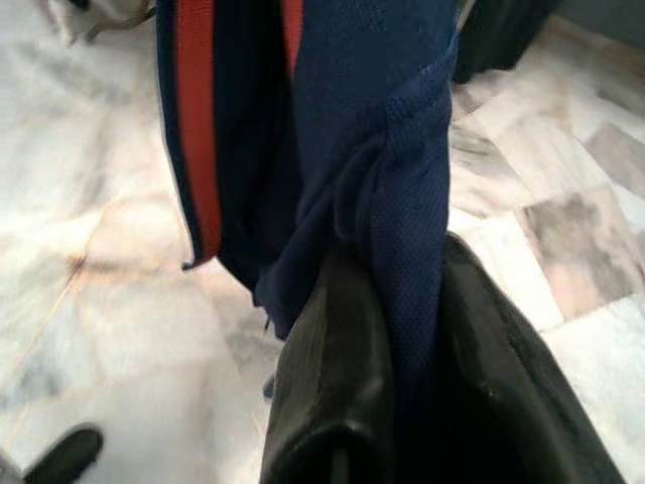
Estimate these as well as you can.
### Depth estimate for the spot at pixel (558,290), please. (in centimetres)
99.1 centimetres.

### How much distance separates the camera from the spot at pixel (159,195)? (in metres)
0.944 metres.

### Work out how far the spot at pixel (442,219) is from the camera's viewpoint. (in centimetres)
6.4 centimetres.

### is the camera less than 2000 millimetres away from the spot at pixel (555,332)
Yes.

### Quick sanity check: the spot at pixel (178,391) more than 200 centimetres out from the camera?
No.

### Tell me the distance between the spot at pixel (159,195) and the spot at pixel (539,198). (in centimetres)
100.1 centimetres.

